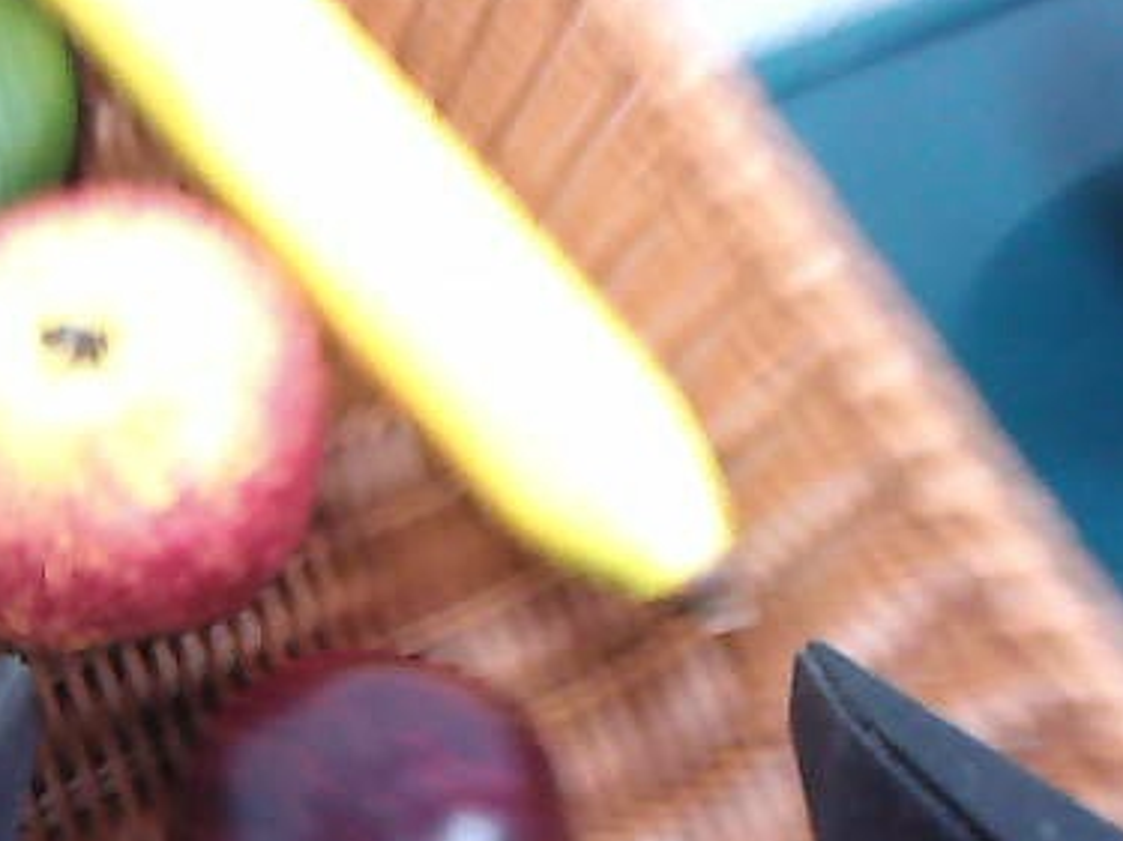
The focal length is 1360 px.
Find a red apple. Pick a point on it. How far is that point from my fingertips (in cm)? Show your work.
Where the fingertips would meet: pixel (429, 690), depth ≈ 12.3 cm
Red apple: pixel (100, 390), depth ≈ 19.4 cm
Ahead = object depth - fingertip depth = 19.4 - 12.3 = 7.1 cm
Right of the fingertips ≈ -4.6 cm
Down from the fingertips ≈ -2.6 cm
Total distance = sqrt(ahead^2 + right^2 + down^2) = sqrt(7.1^2 + (-4.6)^2 + (-2.6)^2) = 8.9 cm
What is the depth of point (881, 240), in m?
0.292
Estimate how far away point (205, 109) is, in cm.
23.3
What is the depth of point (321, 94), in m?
0.237
